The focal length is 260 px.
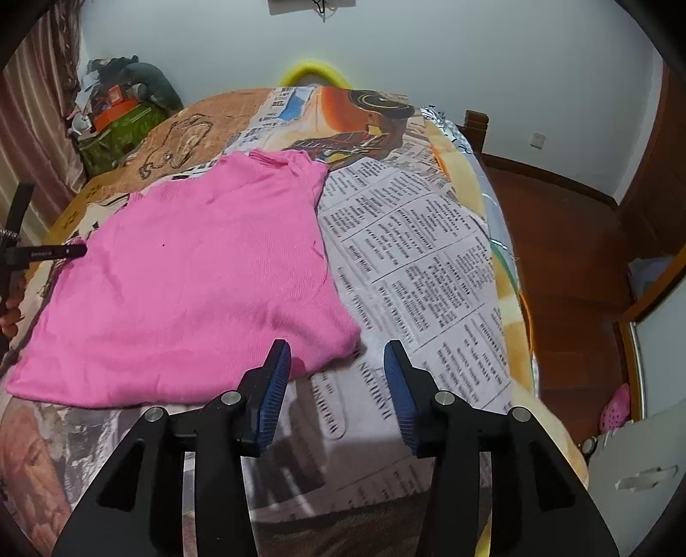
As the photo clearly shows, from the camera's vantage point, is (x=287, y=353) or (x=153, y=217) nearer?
(x=287, y=353)

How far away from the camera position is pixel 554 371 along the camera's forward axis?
2.098ft

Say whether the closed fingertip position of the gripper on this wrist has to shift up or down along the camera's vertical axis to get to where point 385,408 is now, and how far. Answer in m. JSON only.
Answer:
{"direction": "down", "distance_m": 0.027}

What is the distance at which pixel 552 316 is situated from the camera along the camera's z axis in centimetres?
75.1

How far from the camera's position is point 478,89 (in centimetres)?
91.1

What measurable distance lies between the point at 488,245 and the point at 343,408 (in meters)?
0.141

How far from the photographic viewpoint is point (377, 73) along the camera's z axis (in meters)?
0.981

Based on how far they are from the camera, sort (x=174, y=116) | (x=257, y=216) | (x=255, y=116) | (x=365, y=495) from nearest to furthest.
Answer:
(x=365, y=495)
(x=257, y=216)
(x=255, y=116)
(x=174, y=116)

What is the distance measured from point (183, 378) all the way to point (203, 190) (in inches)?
7.62

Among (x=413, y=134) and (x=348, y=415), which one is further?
(x=413, y=134)

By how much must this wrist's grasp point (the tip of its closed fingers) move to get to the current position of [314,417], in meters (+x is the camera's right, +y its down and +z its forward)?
(-0.012, 0.035, 0.000)

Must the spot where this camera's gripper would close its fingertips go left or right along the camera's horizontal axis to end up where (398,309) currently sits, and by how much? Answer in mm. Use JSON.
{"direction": "right", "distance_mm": 34}

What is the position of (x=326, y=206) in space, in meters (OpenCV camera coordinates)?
(-0.007, -0.066, 0.217)

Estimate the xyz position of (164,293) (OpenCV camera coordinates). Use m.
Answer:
(-0.129, 0.007, 0.171)

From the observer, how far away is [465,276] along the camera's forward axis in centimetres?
15.0

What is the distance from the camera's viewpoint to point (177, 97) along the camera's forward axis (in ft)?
3.633

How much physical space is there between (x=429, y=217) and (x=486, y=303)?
7.5 centimetres

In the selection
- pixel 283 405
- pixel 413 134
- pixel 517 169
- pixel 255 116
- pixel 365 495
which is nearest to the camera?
pixel 365 495

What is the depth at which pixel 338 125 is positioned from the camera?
426 mm

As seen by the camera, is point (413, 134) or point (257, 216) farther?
point (413, 134)

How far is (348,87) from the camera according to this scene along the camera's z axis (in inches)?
41.91

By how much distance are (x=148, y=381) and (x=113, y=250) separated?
16.4 cm

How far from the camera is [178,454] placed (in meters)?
0.060

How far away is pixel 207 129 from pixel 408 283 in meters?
0.592

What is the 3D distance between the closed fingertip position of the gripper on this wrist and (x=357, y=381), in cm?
1.8

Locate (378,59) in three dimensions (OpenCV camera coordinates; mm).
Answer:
(208, -1076, 915)

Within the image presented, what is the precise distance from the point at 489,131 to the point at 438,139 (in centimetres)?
111.0
